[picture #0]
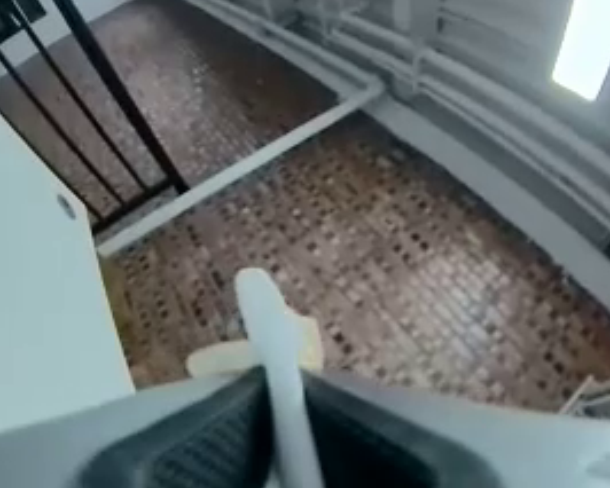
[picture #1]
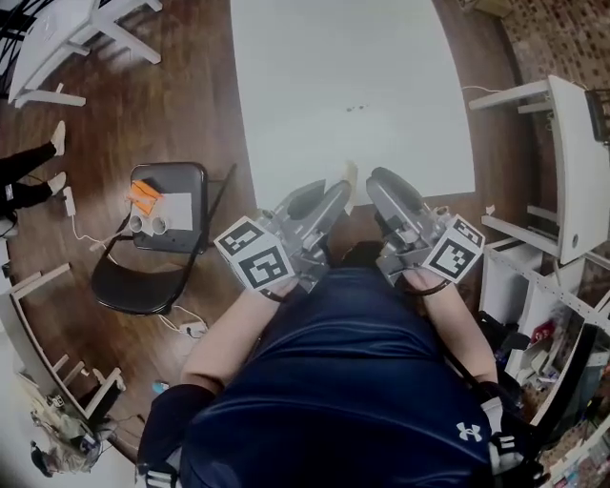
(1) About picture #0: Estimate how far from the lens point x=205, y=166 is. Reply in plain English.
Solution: The distance between the camera and point x=205, y=166 comes out to 7.0 feet.
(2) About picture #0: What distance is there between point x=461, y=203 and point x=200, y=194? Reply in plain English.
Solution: The Euclidean distance from point x=461, y=203 to point x=200, y=194 measures 4.7 feet.
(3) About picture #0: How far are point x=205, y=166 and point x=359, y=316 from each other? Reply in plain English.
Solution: In the real scene, point x=205, y=166 and point x=359, y=316 are separated by 4.4 feet, point to point.
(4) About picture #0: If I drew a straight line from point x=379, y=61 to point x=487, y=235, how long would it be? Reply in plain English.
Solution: Point x=487, y=235 lies at a distance from point x=379, y=61 of about 4.1 feet.
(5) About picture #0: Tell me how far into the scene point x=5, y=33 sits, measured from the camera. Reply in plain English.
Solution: The depth of point x=5, y=33 is 11.1 feet.
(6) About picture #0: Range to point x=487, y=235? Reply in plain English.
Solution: The distance from the camera to point x=487, y=235 is 5.5 feet.
